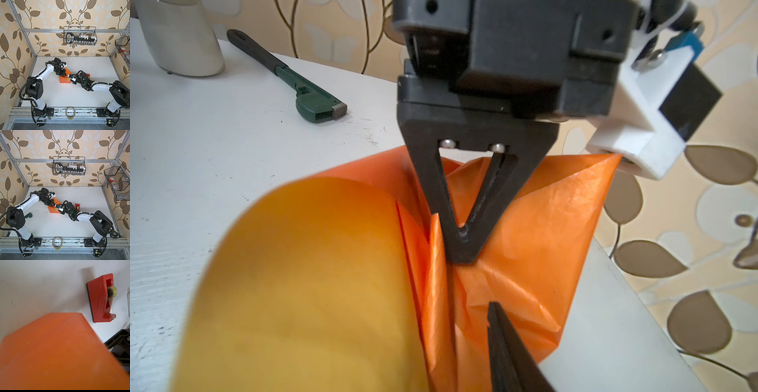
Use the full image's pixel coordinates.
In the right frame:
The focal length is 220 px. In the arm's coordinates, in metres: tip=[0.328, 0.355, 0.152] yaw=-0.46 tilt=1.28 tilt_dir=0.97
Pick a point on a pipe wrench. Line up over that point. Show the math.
Pipe wrench: pixel (289, 79)
Spot straight below the gripper: (444, 319)
Gap right in the picture ≈ -0.212 m
Gap up in the picture ≈ 0.328 m
Picture right, in the arm's axes = (cos(yaw), sin(yaw)) = (cos(-0.46), sin(-0.46)) = (0.896, -0.444)
Picture up, in the arm's axes = (-sin(yaw), cos(yaw)) = (0.444, 0.896)
Move = gap right × picture right + gap up × picture up = -0.212 × (0.896, -0.444) + 0.328 × (0.444, 0.896) = (-0.044, 0.388) m
New position = tip + move = (0.328, 0.355) + (-0.044, 0.388) = (0.284, 0.743) m
Length of the move = √((-0.044)² + 0.388²) = 0.390 m
Lined up to begin with (within 0.02 m)? 0.390 ≥ 0.02, so no
